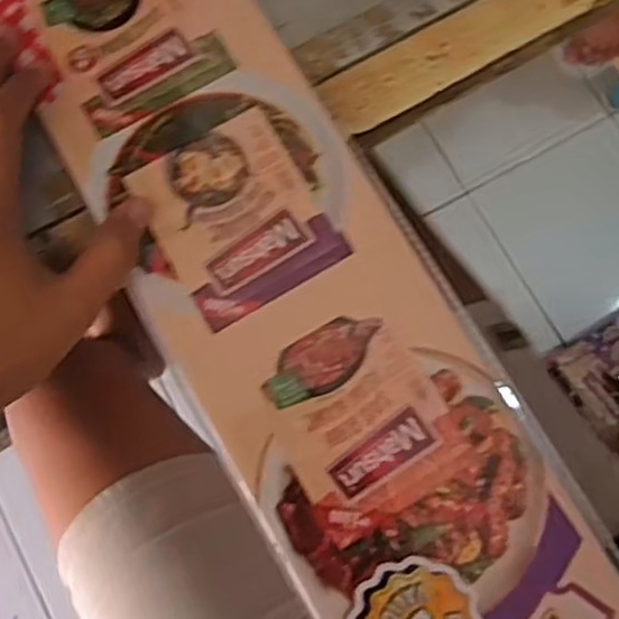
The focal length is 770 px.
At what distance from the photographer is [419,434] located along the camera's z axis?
36.2 centimetres

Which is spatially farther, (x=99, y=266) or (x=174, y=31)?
(x=174, y=31)

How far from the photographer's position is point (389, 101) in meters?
0.390

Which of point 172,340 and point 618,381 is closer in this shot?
point 172,340

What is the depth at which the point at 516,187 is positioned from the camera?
134.5cm

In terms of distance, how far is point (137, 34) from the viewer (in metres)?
0.381

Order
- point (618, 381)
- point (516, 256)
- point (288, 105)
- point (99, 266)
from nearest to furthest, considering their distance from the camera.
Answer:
point (99, 266) → point (288, 105) → point (618, 381) → point (516, 256)

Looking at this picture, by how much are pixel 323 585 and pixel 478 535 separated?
2.84 inches

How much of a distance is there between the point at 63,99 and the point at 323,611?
0.268 meters

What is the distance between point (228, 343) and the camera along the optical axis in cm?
35.9

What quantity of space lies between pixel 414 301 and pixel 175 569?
0.999 feet

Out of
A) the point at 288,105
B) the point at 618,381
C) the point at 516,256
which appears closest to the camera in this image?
the point at 288,105

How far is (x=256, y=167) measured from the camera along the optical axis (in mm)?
372

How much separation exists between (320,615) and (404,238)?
0.173 m

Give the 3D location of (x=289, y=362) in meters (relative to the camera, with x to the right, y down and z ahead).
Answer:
(-0.010, 0.024, 0.361)

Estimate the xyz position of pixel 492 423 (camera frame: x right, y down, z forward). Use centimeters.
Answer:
(8.3, 5.1, 36.5)

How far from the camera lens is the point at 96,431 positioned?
2.054 feet

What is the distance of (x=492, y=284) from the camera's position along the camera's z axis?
1.328 meters

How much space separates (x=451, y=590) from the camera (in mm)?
353

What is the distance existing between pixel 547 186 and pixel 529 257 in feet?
0.434

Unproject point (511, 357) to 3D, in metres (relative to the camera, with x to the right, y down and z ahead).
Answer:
(0.151, 0.034, 0.599)

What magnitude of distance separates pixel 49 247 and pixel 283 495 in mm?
161

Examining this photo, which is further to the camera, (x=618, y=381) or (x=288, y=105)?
(x=618, y=381)
